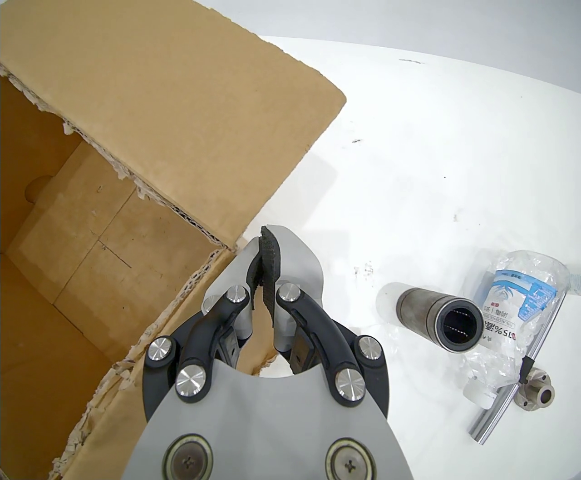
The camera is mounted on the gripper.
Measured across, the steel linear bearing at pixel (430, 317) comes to 0.048m.
